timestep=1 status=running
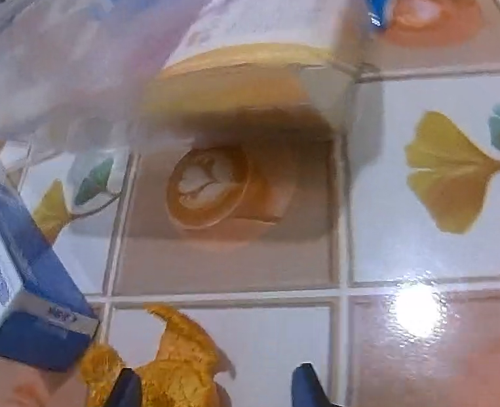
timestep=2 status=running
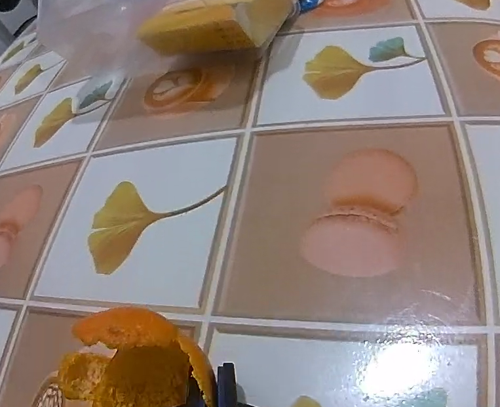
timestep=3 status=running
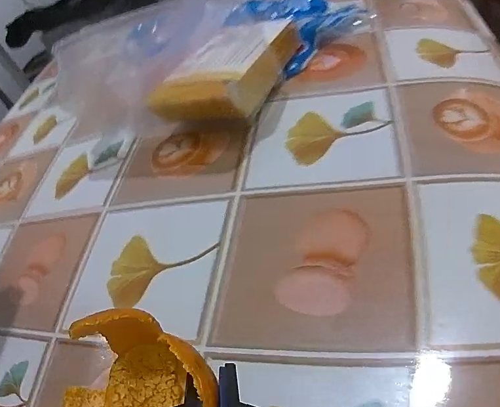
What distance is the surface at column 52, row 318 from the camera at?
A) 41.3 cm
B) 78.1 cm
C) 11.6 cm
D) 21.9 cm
D)
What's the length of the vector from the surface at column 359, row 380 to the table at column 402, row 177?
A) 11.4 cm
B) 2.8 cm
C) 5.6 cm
A)
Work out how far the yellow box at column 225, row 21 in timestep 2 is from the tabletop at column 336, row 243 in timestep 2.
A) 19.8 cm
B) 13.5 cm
B)
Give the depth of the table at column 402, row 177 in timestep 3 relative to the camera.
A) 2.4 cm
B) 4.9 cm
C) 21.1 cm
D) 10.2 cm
C)
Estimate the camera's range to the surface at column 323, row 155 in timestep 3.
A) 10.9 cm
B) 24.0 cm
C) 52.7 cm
B)
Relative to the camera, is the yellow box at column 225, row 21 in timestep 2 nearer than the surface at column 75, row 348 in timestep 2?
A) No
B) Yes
A)
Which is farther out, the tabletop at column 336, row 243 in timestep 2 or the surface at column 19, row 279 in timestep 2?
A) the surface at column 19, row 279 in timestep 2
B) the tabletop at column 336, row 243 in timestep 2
A)
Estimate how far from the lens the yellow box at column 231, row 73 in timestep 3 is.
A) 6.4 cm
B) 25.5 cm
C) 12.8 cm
B)
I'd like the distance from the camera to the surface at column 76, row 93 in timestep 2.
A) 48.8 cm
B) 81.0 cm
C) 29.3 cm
C)
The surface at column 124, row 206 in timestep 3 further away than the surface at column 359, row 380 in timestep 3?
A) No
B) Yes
B)
